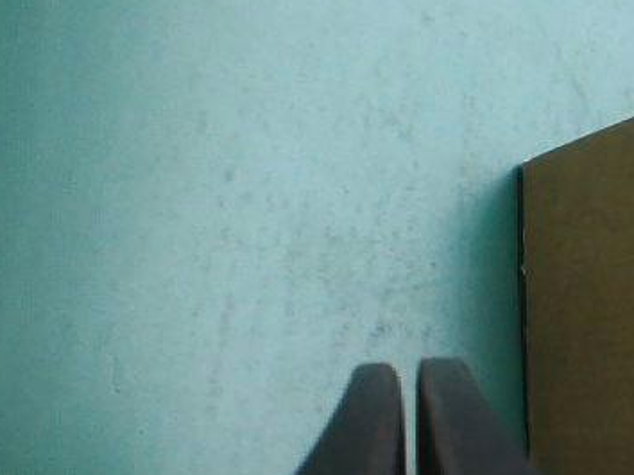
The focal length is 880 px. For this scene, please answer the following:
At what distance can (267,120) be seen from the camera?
332 millimetres

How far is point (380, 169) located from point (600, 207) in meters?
0.09

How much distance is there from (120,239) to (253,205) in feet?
0.15

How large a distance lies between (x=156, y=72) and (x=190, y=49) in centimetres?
1.6

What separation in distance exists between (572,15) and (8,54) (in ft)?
0.77

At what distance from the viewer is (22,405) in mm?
287

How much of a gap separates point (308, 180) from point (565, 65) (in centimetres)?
13.4

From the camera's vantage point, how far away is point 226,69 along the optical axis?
13.05 inches

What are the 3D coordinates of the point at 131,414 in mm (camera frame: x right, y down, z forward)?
(-59, 57, 295)

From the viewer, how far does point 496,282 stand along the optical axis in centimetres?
34.5

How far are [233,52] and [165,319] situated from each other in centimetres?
10.3

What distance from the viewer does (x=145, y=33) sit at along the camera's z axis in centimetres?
32.5

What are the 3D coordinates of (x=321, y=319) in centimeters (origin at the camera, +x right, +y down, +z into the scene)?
(0.2, 3.0, 32.1)

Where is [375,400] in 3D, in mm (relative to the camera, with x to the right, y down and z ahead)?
(7, 19, 104)

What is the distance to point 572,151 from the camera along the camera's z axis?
32.7 centimetres

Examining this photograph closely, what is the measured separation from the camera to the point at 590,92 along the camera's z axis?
38.0 cm

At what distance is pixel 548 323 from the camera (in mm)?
327

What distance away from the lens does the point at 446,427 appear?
0.316 ft
